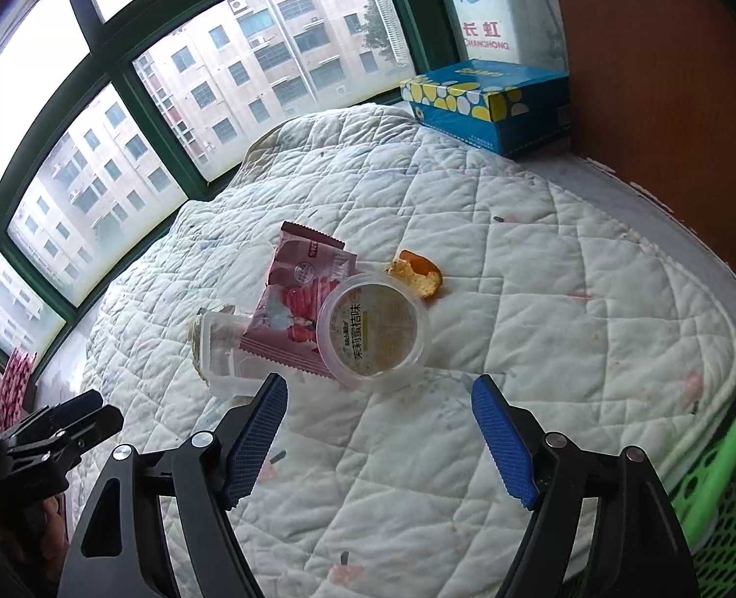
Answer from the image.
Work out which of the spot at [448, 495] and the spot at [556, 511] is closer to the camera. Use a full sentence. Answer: Of the two, the spot at [448, 495] and the spot at [556, 511], the one nearest the camera is the spot at [556, 511].
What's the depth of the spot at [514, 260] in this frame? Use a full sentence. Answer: The estimated depth of the spot at [514, 260] from the camera is 8.2in.
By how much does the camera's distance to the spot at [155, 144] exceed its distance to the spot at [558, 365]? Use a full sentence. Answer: Behind the spot at [558, 365], at a greater camera distance, sits the spot at [155, 144], by 12.1in.
